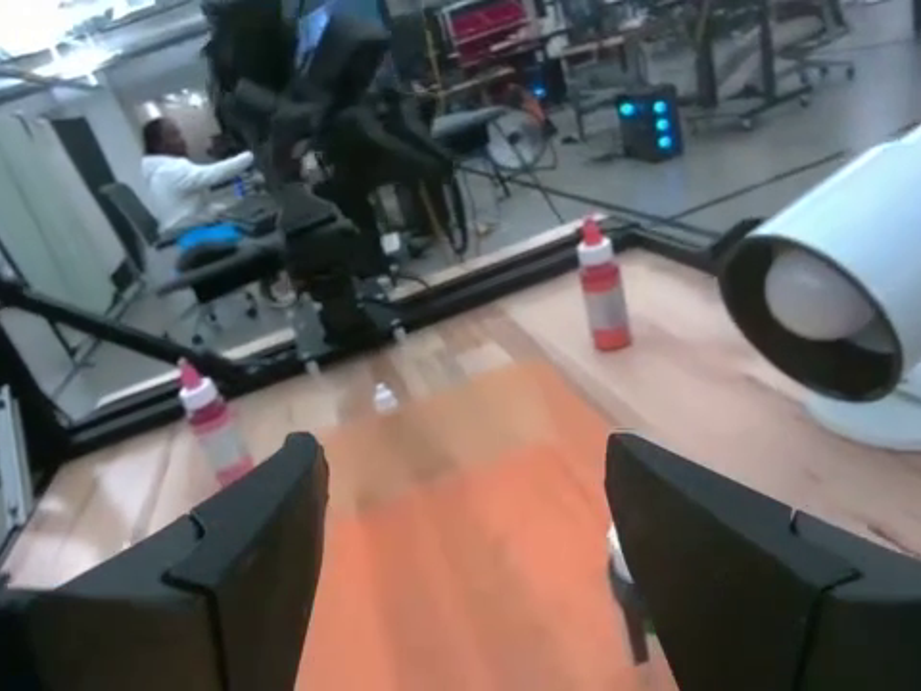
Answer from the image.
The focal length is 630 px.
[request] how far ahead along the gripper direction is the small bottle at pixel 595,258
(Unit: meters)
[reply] 0.414
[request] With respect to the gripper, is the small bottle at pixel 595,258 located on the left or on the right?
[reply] right
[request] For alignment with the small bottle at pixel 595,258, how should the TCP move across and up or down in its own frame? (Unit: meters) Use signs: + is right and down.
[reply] [0.143, 0.054]
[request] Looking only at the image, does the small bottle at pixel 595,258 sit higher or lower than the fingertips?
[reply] higher
